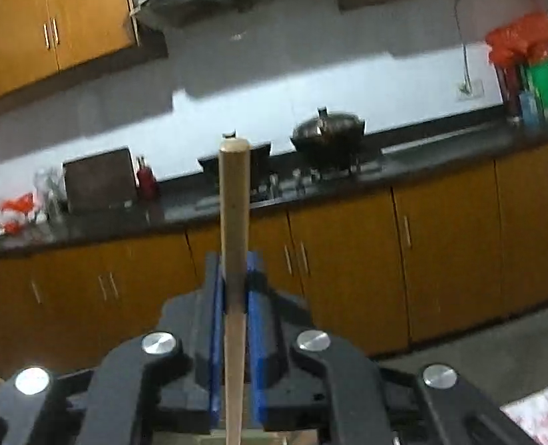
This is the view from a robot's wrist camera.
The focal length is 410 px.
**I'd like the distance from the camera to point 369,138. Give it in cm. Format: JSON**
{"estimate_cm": 186.5}

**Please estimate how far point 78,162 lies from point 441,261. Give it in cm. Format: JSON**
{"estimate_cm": 179.3}

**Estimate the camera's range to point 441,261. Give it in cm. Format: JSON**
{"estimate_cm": 142.9}

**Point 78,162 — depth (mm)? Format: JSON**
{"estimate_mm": 1972}

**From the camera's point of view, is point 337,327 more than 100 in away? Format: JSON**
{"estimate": false}

